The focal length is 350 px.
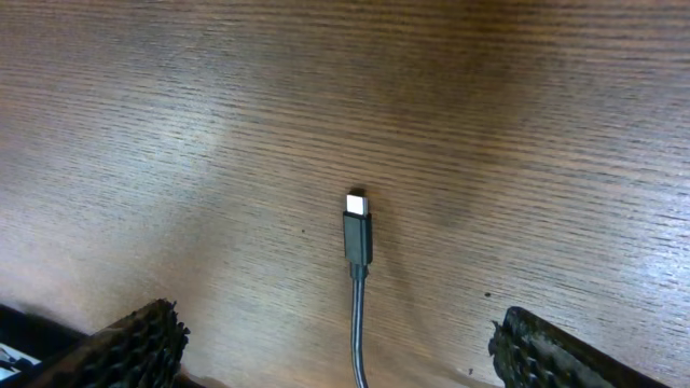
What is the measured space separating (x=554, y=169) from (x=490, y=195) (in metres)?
0.019

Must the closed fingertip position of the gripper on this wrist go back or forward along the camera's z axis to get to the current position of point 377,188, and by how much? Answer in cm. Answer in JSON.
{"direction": "forward", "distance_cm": 2.4}

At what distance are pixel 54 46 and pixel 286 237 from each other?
0.390 ft

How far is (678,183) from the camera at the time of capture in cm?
8.6

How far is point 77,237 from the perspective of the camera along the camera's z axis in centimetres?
21.9

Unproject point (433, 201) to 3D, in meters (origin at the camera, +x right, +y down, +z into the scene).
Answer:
(0.030, 0.003, 0.113)

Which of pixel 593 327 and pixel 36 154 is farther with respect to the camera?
pixel 36 154

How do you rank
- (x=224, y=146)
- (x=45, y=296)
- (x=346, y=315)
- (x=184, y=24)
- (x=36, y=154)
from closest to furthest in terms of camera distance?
(x=184, y=24) → (x=224, y=146) → (x=346, y=315) → (x=36, y=154) → (x=45, y=296)

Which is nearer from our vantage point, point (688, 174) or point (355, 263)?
point (688, 174)

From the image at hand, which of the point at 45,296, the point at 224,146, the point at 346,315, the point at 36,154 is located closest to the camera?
the point at 224,146

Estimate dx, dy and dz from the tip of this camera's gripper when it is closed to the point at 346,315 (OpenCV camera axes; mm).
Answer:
(2, 22, 68)

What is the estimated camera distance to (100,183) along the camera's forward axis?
0.177 m

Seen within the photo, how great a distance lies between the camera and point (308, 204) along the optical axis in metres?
0.134

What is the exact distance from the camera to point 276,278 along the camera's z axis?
0.547ft

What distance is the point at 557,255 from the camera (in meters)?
0.108

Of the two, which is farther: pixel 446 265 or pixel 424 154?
pixel 446 265

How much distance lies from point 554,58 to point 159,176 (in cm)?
15.4

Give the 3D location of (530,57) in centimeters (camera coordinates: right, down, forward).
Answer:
(4.5, -3.2, 8.3)

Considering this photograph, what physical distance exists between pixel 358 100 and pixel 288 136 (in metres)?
0.029

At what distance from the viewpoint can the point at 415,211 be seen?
118 millimetres

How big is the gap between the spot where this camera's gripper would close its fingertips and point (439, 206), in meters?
0.048

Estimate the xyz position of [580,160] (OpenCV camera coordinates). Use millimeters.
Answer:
(63, -9, 91)

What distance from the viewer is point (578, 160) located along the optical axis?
0.300ft

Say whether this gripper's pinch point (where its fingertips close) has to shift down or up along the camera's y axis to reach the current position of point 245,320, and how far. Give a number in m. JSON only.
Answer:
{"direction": "down", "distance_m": 0.038}

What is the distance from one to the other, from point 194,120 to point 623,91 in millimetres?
131

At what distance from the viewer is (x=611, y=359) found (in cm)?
6.4
